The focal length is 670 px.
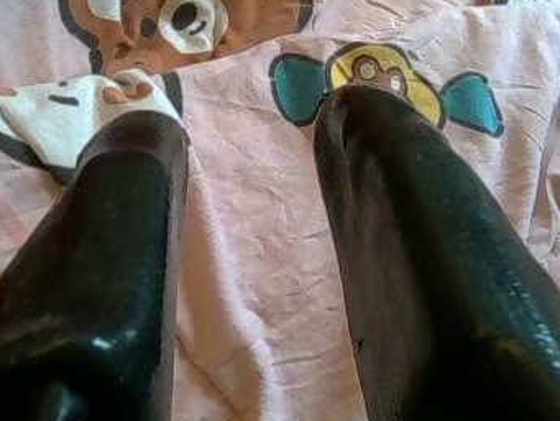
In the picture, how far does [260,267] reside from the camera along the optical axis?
33.9 centimetres

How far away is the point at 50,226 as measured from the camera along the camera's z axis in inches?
2.92

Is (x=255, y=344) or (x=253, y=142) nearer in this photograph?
(x=255, y=344)

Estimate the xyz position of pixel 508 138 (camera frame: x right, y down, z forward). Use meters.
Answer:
(0.138, -0.043, 0.405)

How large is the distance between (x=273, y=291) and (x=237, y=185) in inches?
2.41

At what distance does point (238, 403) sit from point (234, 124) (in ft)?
0.50

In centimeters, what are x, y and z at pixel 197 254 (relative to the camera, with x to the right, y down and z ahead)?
(-4.2, 2.2, 33.1)

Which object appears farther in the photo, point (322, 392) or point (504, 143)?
point (504, 143)

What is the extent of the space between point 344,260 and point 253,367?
0.776 feet

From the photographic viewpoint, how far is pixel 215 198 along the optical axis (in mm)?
345

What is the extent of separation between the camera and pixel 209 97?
38.2cm

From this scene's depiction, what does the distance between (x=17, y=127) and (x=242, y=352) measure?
6.29 inches

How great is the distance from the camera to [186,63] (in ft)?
1.45

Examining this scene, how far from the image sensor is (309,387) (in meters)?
0.32

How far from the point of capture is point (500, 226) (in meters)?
0.07

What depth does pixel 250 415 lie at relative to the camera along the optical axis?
12.40 inches

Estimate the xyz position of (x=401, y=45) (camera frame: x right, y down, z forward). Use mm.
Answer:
(77, -106, 424)

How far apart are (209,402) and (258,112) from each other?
0.17 m

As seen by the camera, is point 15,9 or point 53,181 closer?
point 53,181

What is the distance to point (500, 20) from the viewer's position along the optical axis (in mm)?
454
